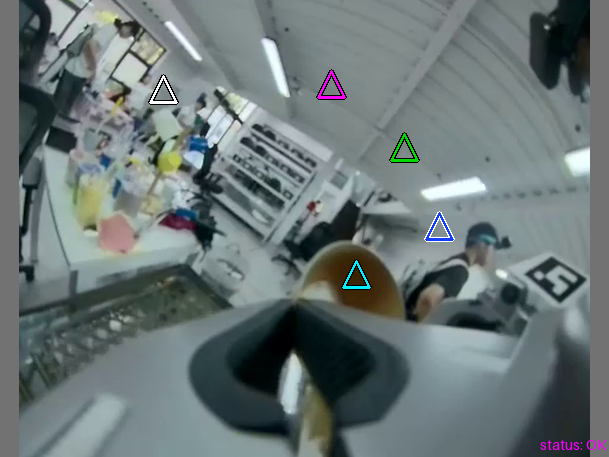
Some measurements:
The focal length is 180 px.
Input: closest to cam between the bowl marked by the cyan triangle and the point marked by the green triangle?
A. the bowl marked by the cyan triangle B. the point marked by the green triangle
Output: A. the bowl marked by the cyan triangle
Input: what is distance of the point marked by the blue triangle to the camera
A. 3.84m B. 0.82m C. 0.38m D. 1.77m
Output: A. 3.84m
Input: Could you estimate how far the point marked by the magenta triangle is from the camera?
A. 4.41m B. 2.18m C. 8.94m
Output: B. 2.18m
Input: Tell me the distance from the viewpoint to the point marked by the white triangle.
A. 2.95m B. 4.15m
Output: A. 2.95m
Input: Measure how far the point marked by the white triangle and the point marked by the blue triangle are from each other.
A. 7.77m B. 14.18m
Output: A. 7.77m
